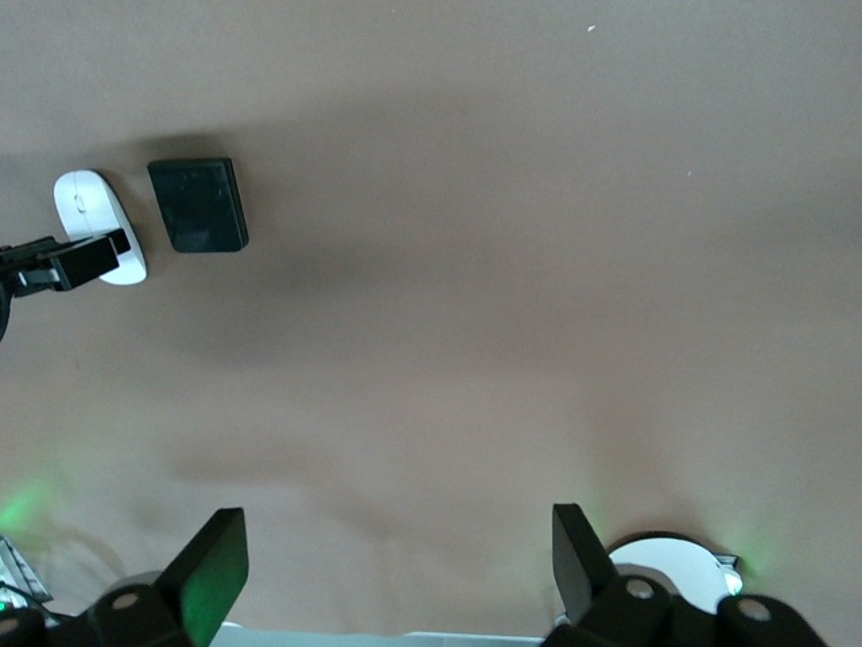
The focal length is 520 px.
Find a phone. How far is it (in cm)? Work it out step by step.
Pixel: (197, 206)
Endpoints: (188, 159), (209, 252)
Apparent size = √((209 − 188)² + (252 − 159)²) = 95 px
Real size ≈ 8.3 cm
Distance from the camera = focal length × real size ÷ apparent size = 520 × 8.3 ÷ 95 = 45.4 cm
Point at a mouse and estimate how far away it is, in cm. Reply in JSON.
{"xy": [93, 214], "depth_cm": 47.1}
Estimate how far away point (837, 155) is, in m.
0.397
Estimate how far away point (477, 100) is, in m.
0.407
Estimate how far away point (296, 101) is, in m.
0.423
